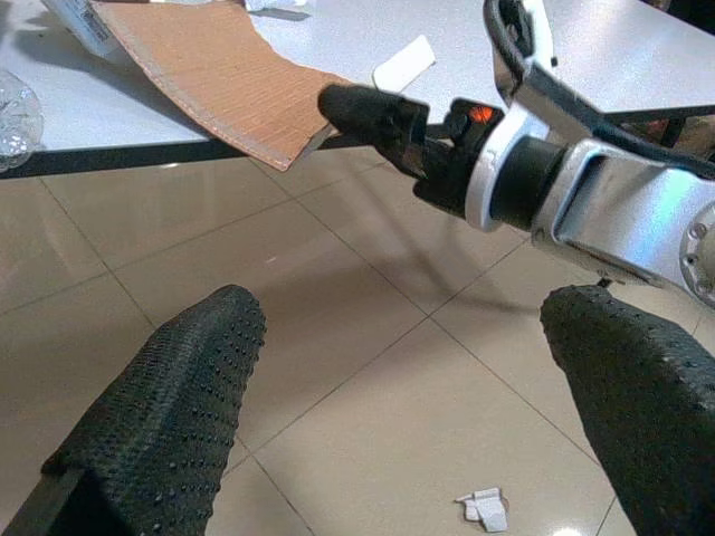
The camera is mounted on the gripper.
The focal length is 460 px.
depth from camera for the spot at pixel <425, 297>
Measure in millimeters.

1051 mm

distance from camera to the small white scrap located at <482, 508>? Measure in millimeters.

780 mm

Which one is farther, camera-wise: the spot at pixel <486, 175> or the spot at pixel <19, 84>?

the spot at pixel <19, 84>

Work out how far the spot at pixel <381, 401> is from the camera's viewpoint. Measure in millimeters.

874 mm

